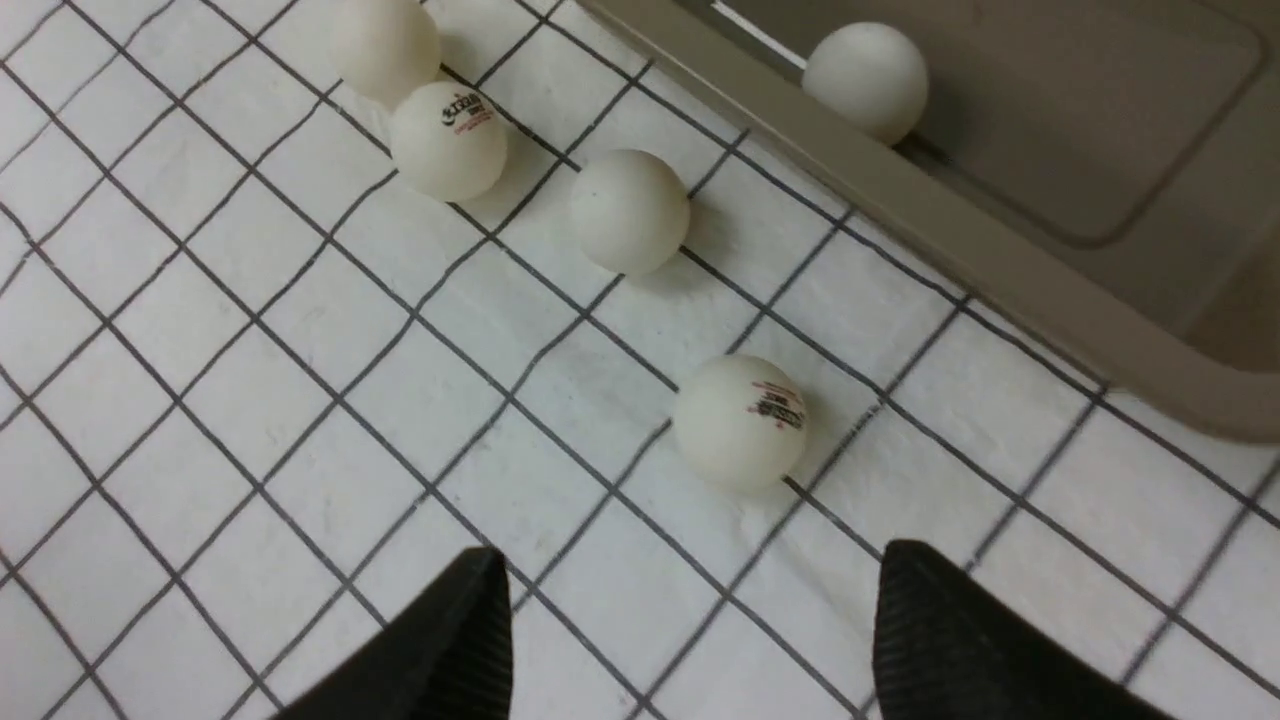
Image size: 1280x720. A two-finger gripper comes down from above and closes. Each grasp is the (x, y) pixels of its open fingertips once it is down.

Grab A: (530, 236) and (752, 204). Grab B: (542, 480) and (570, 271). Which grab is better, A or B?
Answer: A

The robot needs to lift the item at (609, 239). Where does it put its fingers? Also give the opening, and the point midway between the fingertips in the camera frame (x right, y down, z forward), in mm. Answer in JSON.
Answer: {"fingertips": [[558, 268], [719, 200]], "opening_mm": 62, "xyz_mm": [-7, -50, 318]}

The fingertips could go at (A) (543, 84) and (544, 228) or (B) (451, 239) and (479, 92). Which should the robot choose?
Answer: B

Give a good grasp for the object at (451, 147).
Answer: [[393, 211], [532, 119]]

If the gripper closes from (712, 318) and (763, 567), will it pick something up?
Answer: Yes

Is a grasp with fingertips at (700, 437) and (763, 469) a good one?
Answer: No

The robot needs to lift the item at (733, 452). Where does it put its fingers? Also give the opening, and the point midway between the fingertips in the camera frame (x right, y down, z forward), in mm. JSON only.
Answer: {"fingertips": [[651, 465], [837, 404]], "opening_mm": 62, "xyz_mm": [27, 19, 288]}

